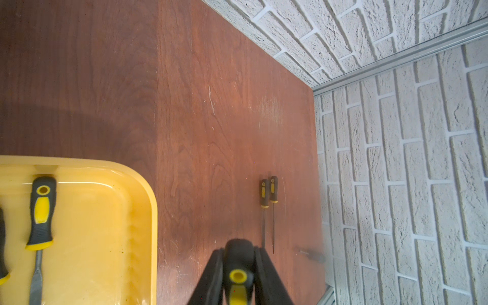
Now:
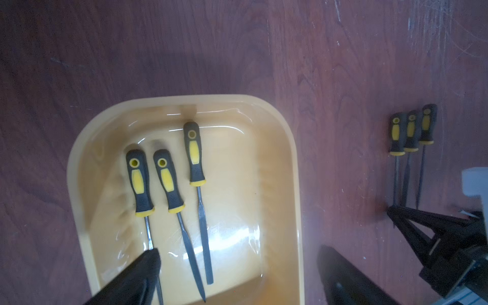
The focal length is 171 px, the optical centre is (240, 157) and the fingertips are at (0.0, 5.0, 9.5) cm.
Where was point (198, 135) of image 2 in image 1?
[54, 190]
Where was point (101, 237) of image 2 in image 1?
out of view
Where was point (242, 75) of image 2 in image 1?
[124, 138]
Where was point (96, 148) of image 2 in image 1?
out of view
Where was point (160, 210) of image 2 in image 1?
out of view
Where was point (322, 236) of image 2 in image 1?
[191, 291]
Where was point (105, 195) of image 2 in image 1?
out of view
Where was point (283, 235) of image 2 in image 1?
[141, 300]
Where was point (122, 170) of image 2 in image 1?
out of view
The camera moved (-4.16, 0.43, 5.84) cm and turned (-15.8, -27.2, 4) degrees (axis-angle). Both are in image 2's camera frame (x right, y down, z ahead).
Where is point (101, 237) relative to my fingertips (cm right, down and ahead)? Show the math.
Match in image 1: out of view, so can't triangulate
Depth ~ 12.7 cm
Right of the camera ~ -10.3 cm
Down from the camera ~ 5.6 cm
Offset = (right, down, depth) - fingertips = (-10.3, 5.6, 12.7) - (0.0, 5.0, 9.5) = (-10.3, 0.6, 3.2) cm
Between the fingers? no
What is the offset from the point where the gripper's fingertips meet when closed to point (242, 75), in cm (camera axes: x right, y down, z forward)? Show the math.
Match in image 1: (124, 138)
Lens distortion: small
Corrected for the turn = (124, 138) rotated by (15.8, 27.2, -4) degrees = (214, 99)
Disparity in x = 214 - 242 = -28 px
Pixels from centre = 214 - 240 = -26 px
Depth = (focal length * move right - pixels from centre * move ahead) / disparity = (171 * (-4.16) - (-26) * 5.84) / (-28) = (-711.36 - (-151.84)) / (-28) = -559.52 / (-28) = 20.0 cm
Right of the camera ~ 0.2 cm
Down from the camera ~ -9.0 cm
Offset = (right, down, depth) - fingertips = (0.2, -9.0, 20.0) - (0.0, 5.0, 9.5) = (0.2, -14.0, 10.5) cm
Between the fingers? no
